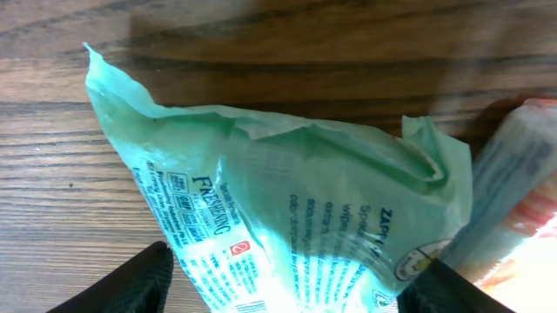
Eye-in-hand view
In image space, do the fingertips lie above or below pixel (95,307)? above
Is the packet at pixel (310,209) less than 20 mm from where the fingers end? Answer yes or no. no
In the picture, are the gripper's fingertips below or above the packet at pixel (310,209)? below
